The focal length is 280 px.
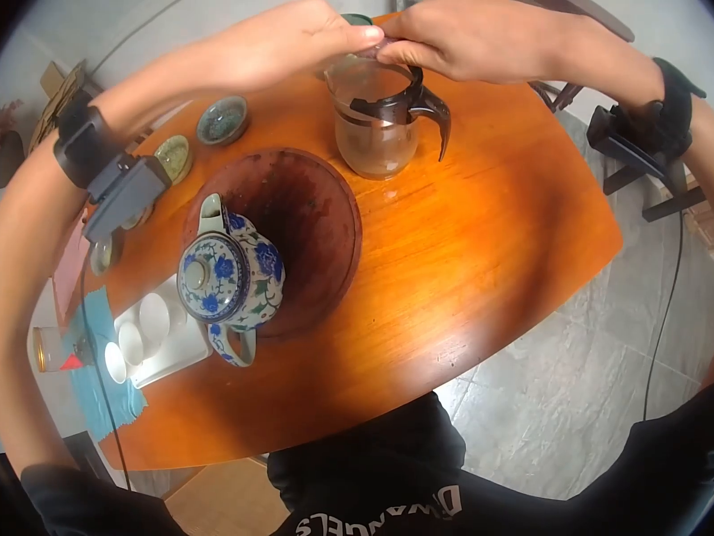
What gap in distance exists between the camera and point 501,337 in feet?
0.963

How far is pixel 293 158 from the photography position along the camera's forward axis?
1.067 ft

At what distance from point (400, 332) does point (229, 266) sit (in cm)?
19.6

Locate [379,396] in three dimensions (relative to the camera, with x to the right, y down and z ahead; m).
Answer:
(0.026, 0.152, 0.299)

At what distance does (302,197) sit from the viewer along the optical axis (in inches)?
12.74

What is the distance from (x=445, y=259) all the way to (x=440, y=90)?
26.7 centimetres

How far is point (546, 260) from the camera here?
0.297m

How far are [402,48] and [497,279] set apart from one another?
0.270 metres

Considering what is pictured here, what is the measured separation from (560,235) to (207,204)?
43.1 cm

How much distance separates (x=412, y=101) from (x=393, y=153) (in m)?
0.090

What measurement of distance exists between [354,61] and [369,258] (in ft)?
0.721

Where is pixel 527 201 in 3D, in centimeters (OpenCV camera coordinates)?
(22.6, -8.7, 30.7)

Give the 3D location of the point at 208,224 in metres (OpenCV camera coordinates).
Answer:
(-0.141, -0.040, 0.230)

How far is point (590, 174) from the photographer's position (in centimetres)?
29.8

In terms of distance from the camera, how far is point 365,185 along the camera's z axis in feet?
1.082

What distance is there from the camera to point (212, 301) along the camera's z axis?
0.215 metres

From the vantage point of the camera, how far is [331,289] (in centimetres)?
30.0

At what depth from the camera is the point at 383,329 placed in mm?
309
